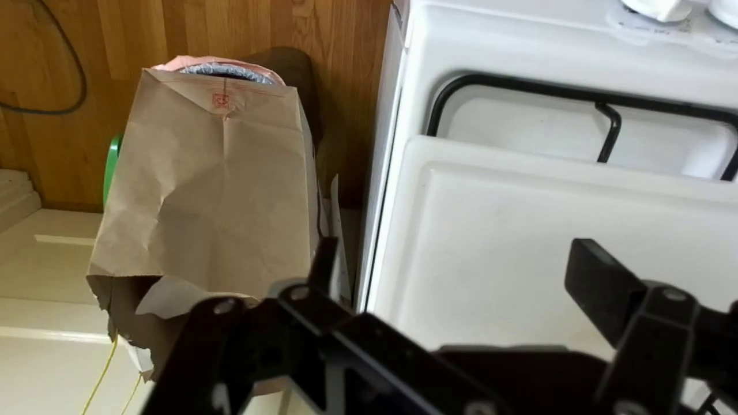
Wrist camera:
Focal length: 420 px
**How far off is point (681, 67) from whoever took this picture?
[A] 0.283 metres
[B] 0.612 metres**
A

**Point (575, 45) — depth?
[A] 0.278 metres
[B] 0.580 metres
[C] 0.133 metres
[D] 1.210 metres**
A

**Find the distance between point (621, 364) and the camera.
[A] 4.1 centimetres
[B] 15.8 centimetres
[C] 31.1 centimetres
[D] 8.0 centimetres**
D

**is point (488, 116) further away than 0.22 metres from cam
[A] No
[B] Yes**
B

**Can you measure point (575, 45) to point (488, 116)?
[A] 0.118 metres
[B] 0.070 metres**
B

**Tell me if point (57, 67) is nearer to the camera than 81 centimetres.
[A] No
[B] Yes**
A

